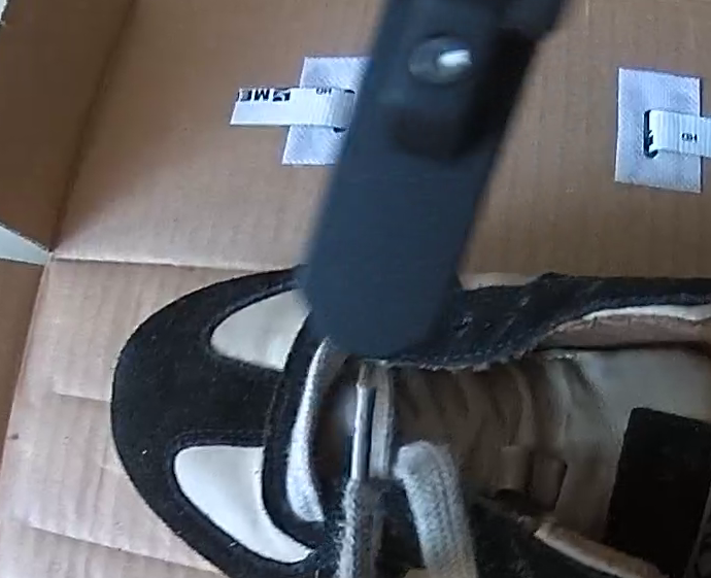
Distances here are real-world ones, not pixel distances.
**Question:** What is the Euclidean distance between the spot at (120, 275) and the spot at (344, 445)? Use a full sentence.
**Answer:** A straight line from the spot at (120, 275) to the spot at (344, 445) would be 13.8 centimeters long.

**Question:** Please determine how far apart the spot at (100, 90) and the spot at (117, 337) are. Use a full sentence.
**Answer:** The spot at (117, 337) lies at a distance from the spot at (100, 90) of about 11.0 centimeters.

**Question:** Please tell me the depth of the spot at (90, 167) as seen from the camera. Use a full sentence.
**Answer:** From the viewpoint of this photo, the spot at (90, 167) is 28.9 centimeters away.

